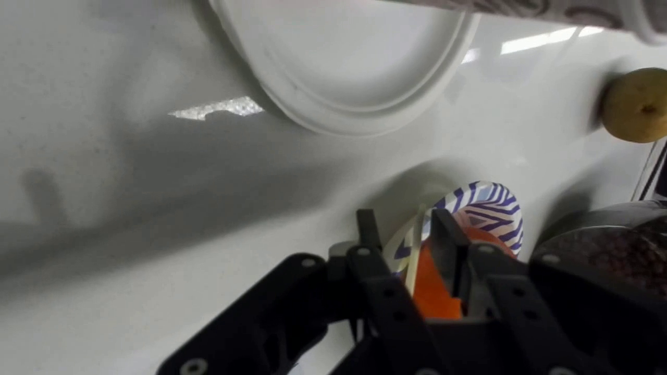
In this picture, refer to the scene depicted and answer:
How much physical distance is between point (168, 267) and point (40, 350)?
4.9 cm

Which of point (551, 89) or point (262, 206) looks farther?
point (551, 89)

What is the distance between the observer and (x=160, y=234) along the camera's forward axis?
5.84 inches

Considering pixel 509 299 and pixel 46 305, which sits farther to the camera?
pixel 46 305

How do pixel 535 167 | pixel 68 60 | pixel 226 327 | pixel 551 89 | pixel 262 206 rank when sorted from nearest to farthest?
pixel 226 327 < pixel 68 60 < pixel 262 206 < pixel 551 89 < pixel 535 167

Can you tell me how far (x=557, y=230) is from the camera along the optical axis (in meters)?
0.386

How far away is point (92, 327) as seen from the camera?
145mm

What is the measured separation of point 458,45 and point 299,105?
0.099 meters

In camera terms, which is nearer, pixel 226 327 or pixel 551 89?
pixel 226 327

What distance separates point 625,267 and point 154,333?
364 millimetres

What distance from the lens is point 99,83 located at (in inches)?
4.76

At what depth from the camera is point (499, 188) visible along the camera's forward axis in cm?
22.8

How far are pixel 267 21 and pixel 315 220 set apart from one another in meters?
0.095

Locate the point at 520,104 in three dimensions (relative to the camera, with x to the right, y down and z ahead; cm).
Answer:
(13.3, -6.1, 27.6)

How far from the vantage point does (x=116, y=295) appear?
0.146 meters

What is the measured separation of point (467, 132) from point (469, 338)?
181 millimetres

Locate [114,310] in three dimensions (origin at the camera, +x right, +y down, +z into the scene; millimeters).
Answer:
(-86, 47, 148)

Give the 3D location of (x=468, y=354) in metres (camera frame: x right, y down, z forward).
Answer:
(0.029, 0.037, 0.085)

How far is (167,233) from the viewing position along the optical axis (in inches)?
5.89

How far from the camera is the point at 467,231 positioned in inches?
9.91

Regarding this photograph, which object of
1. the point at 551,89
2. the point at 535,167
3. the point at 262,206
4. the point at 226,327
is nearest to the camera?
the point at 226,327

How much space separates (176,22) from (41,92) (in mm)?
46

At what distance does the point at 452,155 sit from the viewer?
246 mm
